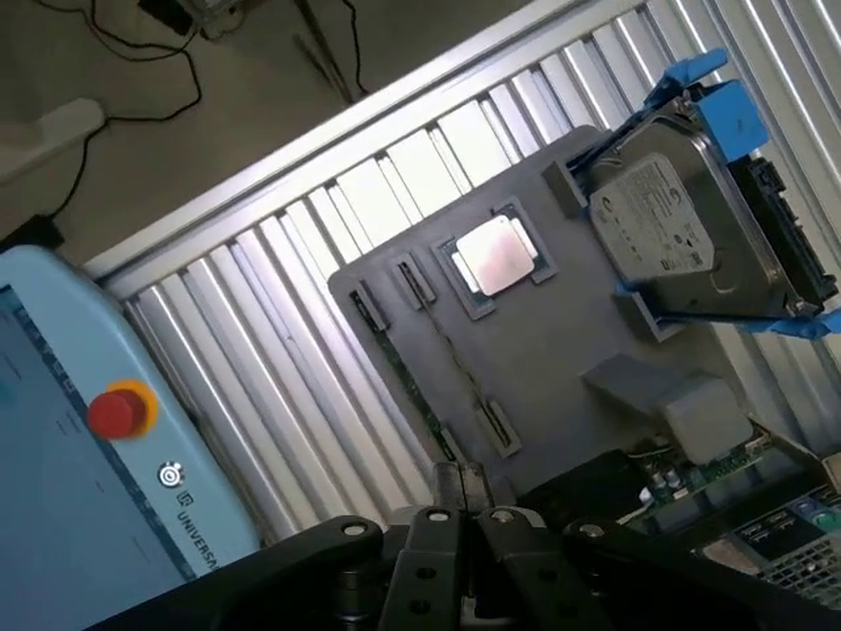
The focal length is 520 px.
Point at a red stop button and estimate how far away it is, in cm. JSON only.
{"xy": [118, 414], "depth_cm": 30.4}
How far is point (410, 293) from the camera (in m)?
0.327
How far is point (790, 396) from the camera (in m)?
0.354
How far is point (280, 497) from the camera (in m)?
0.366
